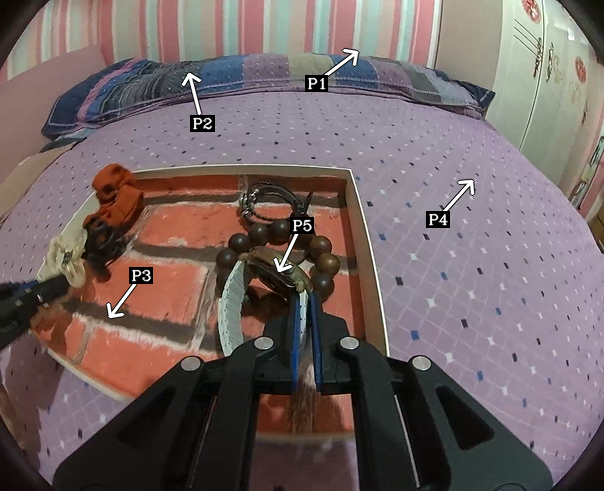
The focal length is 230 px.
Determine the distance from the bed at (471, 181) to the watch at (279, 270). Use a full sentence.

In the real scene, the bed at (471, 181) and the watch at (279, 270) are separated by 0.379 m, point to point.

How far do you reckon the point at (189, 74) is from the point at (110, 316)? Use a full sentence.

The Euclidean distance from the point at (189, 74) to the point at (110, 316) measures 0.862 m.

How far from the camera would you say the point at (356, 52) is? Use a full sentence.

Relative to the camera, the point at (356, 52) sits at a depth of 1.034 m.

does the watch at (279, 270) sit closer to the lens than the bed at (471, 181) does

yes

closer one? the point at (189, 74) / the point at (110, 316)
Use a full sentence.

Between the point at (110, 316) and the point at (189, 74), the nearer to the camera turns out to be the point at (110, 316).

